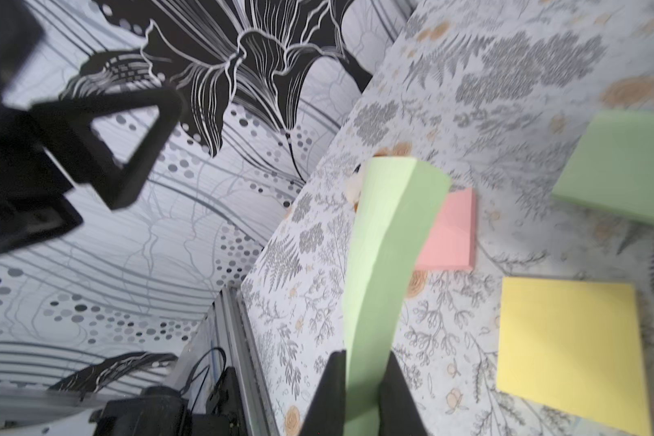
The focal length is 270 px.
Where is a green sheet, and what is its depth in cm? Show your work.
Position in the image: (404, 186)
Edges: (345, 395), (413, 158)
Size in the image = sqrt((413 - 345)**2 + (395 - 158)**2) = 247 px
Actual size ~ 6.2 cm
Depth = focal length * actual size / size in the image = 270 * 6.2 / 247 = 6.8 cm
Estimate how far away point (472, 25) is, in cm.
41.4
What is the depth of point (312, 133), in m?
0.62
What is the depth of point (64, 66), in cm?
40.3
